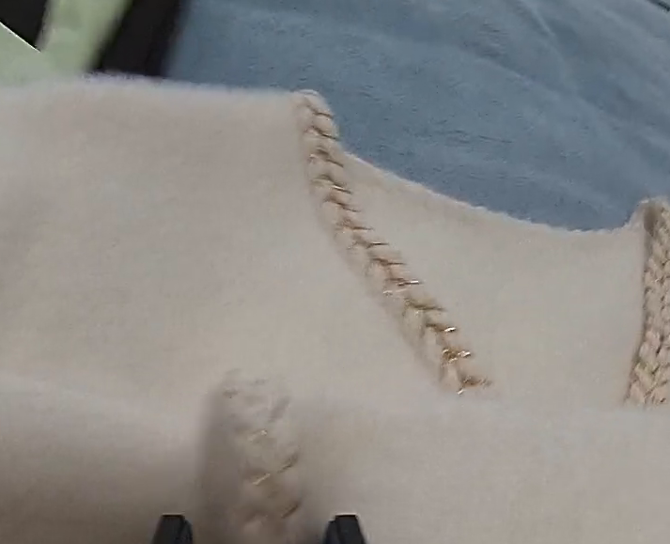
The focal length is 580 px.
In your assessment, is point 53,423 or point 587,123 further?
point 587,123

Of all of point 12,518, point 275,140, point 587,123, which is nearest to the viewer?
point 12,518

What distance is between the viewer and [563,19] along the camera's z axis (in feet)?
1.289

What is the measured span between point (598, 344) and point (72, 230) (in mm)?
169

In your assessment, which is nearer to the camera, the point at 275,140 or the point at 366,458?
the point at 366,458

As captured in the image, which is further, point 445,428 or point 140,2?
point 140,2

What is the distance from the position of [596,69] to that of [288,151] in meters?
0.283

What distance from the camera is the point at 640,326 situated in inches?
7.82

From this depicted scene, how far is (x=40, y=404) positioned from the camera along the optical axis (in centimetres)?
10.4

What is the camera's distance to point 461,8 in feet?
1.112

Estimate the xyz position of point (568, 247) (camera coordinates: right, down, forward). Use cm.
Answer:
(9.1, -1.3, 21.6)

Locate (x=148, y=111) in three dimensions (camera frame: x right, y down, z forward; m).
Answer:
(-0.052, -0.049, 0.160)

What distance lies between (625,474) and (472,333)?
64mm

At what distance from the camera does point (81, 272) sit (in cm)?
13.3

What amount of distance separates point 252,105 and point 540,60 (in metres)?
0.230

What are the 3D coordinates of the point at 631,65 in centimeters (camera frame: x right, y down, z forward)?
(23.1, -16.9, 38.8)

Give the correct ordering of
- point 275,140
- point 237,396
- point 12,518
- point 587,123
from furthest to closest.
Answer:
point 587,123 → point 275,140 → point 237,396 → point 12,518

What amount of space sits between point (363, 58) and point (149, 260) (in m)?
0.169

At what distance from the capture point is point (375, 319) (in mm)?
162

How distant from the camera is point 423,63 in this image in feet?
0.916

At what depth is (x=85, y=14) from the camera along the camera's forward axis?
16.8cm

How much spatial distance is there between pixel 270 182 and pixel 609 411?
0.420ft

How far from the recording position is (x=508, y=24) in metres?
0.346
